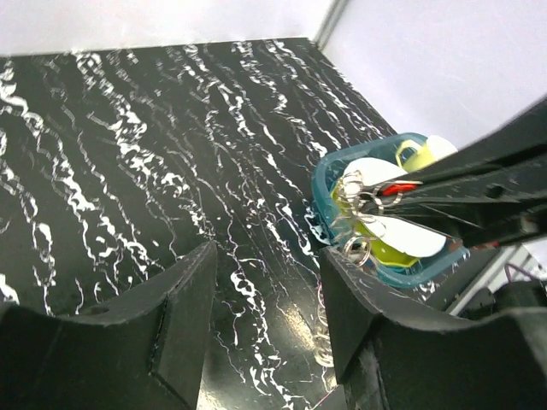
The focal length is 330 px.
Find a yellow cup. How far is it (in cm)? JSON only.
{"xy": [436, 149], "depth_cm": 62.6}
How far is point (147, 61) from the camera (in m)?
0.651
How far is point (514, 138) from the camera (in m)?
0.183
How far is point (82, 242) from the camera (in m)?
0.425
